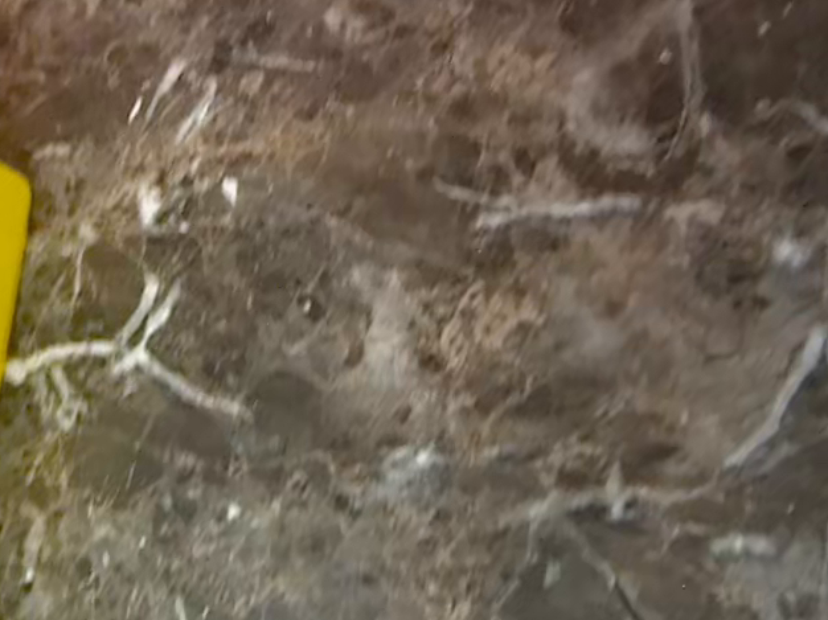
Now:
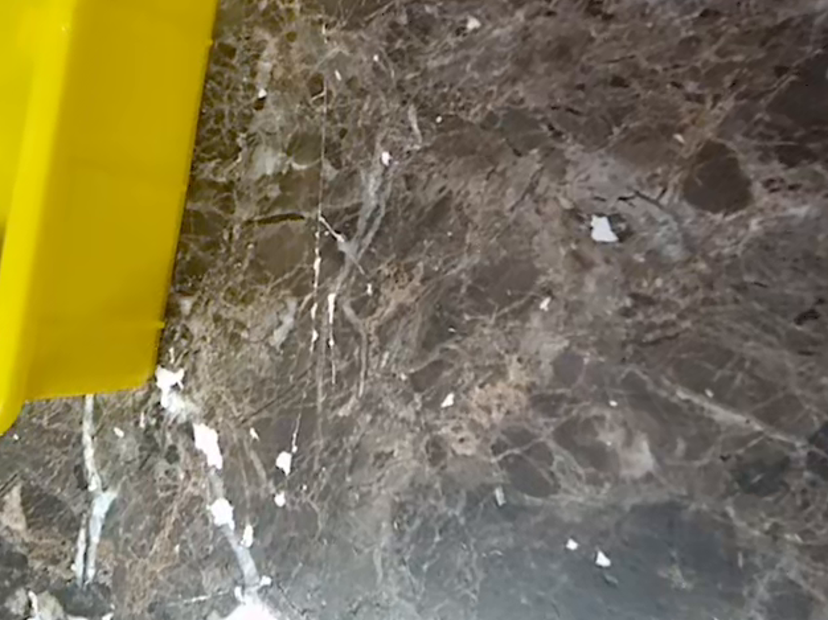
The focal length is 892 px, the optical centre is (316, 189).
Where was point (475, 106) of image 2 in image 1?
[239, 599]
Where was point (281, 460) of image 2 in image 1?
out of view
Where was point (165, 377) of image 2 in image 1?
out of view
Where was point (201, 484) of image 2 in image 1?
out of view
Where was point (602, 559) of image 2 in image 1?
out of view
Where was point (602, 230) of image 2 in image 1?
out of view
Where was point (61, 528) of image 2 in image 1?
out of view
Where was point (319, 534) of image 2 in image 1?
out of view
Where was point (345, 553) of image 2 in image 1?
out of view
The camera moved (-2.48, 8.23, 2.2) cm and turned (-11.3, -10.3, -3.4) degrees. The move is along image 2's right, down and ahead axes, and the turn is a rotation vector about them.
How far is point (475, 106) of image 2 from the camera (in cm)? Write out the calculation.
Same point in image 1: (239, 599)
Lens distortion: small, but non-square pixels can throw off triangulation
Estimated depth ≈ 25.8 cm
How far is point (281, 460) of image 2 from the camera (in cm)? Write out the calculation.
Same point in image 1: out of view, so can't triangulate
Estimated depth ≈ 27.3 cm
